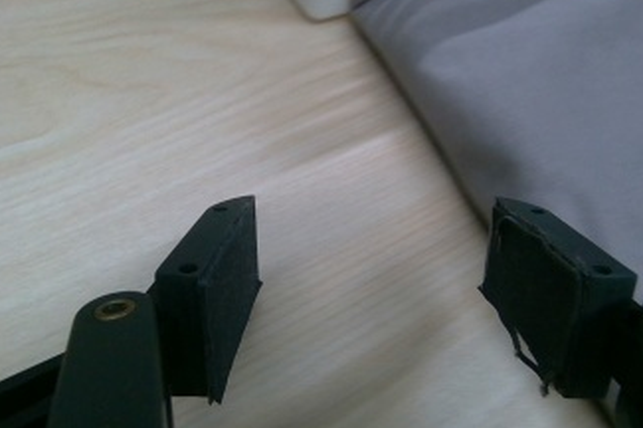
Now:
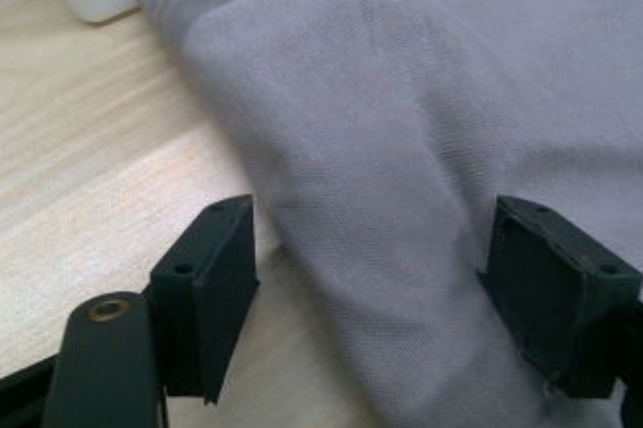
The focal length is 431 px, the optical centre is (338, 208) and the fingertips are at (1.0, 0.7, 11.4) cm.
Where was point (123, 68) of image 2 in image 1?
[340, 63]
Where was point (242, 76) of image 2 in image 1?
[481, 97]
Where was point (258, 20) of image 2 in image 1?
[498, 53]
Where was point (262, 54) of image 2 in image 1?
[501, 81]
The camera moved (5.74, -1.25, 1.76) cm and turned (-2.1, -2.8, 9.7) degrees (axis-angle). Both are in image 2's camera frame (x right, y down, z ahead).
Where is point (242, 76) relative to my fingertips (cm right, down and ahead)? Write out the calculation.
In image 1: (481, 97)
Lens distortion: small
Without the rotation = (481, 97) rotated by (2.1, 2.8, -9.7) degrees = (484, 53)
Disparity in x = 484 - 242 = 242 px
Pixels from centre = 484 - 338 = 146 px
Depth = (focal length × move right - pixels from centre × move ahead) / disparity = (431 × 5.74 - 146 × 1.76) / 242 = (2473.94 - 256.96) / 242 = 2216.98 / 242 = 9.2 cm
Right of the camera = (x - centre x) × depth / focal length = (242 - 338) × 9.2 / 431 = -2.0 cm
Down from the camera = (y - centre y) × depth / focal length = (76 - 208) × 9.2 / 431 = -2.8 cm
From the fingertips = (right, down, depth) - fingertips = (-2.0, -2.8, 9.2) - (1.0, 0.7, 11.4) = (-3.0, -3.5, -2.2) cm
Would closing now pinch that exact spot? no
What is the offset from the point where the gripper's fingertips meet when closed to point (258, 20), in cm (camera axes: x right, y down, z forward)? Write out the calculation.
In image 1: (498, 53)
Lens distortion: small
Without the rotation = (498, 53) rotated by (2.1, 2.8, -9.7) degrees = (494, 4)
Disparity in x = 494 - 258 = 236 px
Pixels from centre = 494 - 338 = 156 px
Depth = (focal length × move right - pixels from centre × move ahead) / disparity = (431 × 5.74 - 156 × 1.76) / 236 = (2473.94 - 274.56) / 236 = 2199.38 / 236 = 9.3 cm
Right of the camera = (x - centre x) × depth / focal length = (258 - 338) × 9.3 / 431 = -1.7 cm
Down from the camera = (y - centre y) × depth / focal length = (20 - 208) × 9.3 / 431 = -4.1 cm
From the fingertips = (right, down, depth) - fingertips = (-1.7, -4.1, 9.3) - (1.0, 0.7, 11.4) = (-2.7, -4.8, -2.1) cm
Would closing now pinch that exact spot? no
